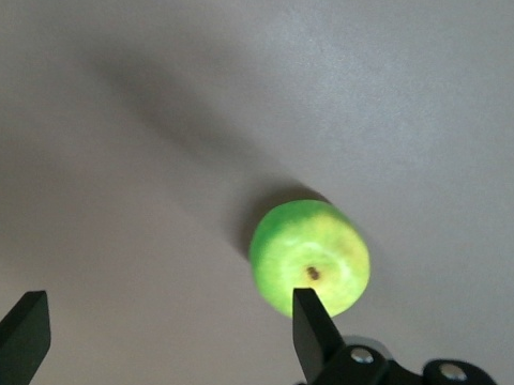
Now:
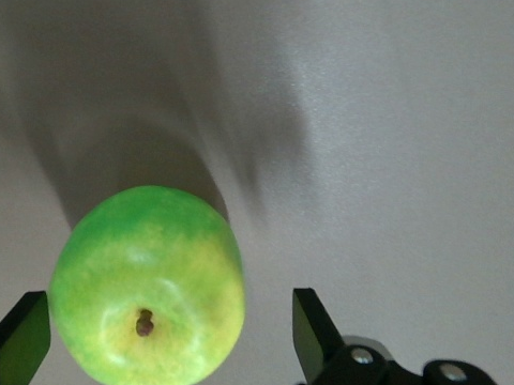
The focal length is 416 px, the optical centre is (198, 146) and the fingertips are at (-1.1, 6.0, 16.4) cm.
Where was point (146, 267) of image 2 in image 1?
[296, 242]
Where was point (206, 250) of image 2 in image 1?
[321, 219]
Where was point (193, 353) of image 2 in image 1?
[347, 275]
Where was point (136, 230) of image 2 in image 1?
[280, 228]
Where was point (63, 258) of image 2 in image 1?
[253, 262]
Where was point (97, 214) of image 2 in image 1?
[257, 233]
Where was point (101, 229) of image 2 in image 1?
[263, 238]
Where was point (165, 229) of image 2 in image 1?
[294, 219]
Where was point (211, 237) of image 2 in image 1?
[320, 212]
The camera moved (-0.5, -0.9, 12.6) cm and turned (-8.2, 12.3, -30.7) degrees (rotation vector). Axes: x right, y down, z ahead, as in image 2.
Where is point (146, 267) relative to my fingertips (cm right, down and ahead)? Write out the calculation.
In image 1: (296, 242)
Lens distortion: small
Corrected for the turn = (296, 242) rotated by (8.2, -12.3, 30.7) degrees = (163, 194)
Shift in y = 194 - 267 = -73 px
Pixels from centre = 194 - 146 = 48 px
Depth = (focal length × move down - pixels from centre × move ahead) / shift = (416 × (-0.9) - 48 × 12.6) / (-73) = (-374.4 - 604.8) / (-73) = -979.2 / (-73) = 13.4 cm
Right of the camera = (x - centre x) × depth / focal length = (146 - 198) × 13.4 / 416 = -1.7 cm
Down from the camera = (y - centre y) × depth / focal length = (267 - 146) × 13.4 / 416 = 3.9 cm
Offset = (right, down, depth) - fingertips = (-1.7, 3.9, 13.4) - (-1.1, 6.0, 16.4) = (-0.6, -2.1, -3.0) cm
Between the fingers? no
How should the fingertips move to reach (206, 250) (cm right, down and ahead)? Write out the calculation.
In image 1: (321, 219)
Lens distortion: small
Corrected for the turn = (321, 219) rotated by (8.2, -12.3, 30.7) degrees = (195, 187)
Shift in y = 187 - 250 = -63 px
Pixels from centre = 187 - 146 = 41 px
Depth = (focal length × move down - pixels from centre × move ahead) / shift = (416 × (-0.9) - 41 × 12.6) / (-63) = (-374.4 - 516.6) / (-63) = -891 / (-63) = 14.1 cm
Right of the camera = (x - centre x) × depth / focal length = (206 - 198) × 14.1 / 416 = 0.3 cm
Down from the camera = (y - centre y) × depth / focal length = (250 - 146) × 14.1 / 416 = 3.5 cm
Offset = (right, down, depth) - fingertips = (0.3, 3.5, 14.1) - (-1.1, 6.0, 16.4) = (1.4, -2.5, -2.3) cm
Between the fingers? no
